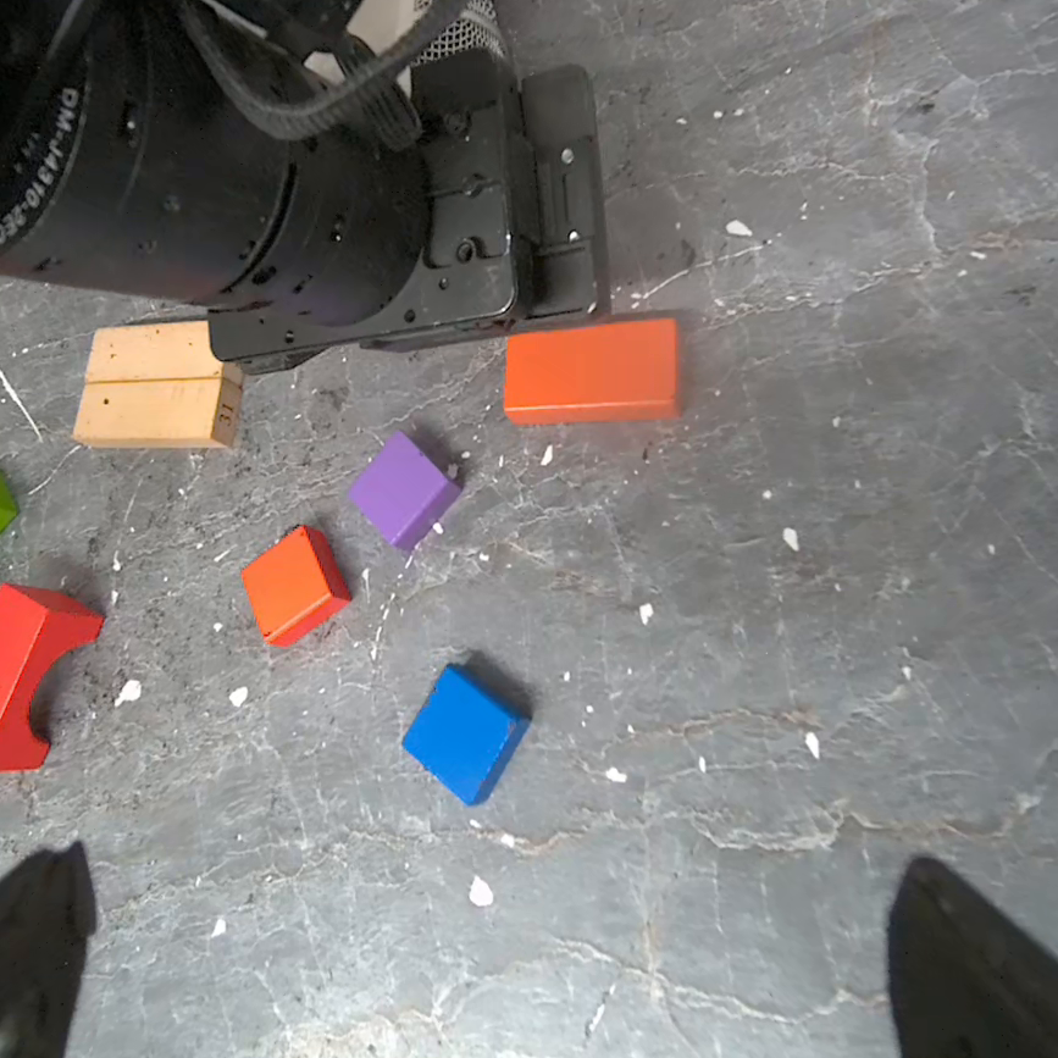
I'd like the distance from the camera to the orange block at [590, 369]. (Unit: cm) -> 28 cm.
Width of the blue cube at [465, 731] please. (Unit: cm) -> 3 cm.
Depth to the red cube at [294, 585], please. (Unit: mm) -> 297 mm.
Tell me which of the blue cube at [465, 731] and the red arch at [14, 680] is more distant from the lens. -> The red arch.
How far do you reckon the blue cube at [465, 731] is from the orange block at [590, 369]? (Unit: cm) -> 12 cm.
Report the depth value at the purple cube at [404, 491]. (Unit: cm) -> 29 cm.
